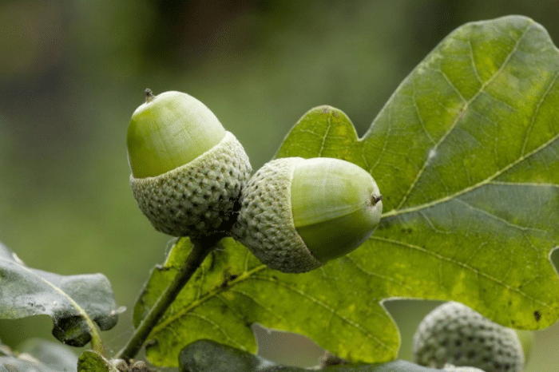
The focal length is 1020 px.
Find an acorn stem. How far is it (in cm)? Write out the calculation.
Location: (168, 294)
Opposite edges: (122, 358), (220, 234)
Apparent size = sqrt((220 - 122)^2 + (358 - 234)^2) = 158 px
Actual size: about 2.8 cm
Distance from the camera = focal length * actual size / apparent size = 1020 * 2.8 / 158 = 18.1 cm
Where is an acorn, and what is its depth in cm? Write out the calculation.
Location: (307, 211)
Opposite edges: (233, 229), (380, 195)
Apparent size = sqrt((380 - 233)^2 + (229 - 195)^2) = 151 px
Actual size: about 2.4 cm
Distance from the camera = focal length * actual size / apparent size = 1020 * 2.4 / 151 = 16.2 cm
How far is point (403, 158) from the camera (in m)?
0.191
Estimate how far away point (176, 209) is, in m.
0.167
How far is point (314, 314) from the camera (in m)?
0.193
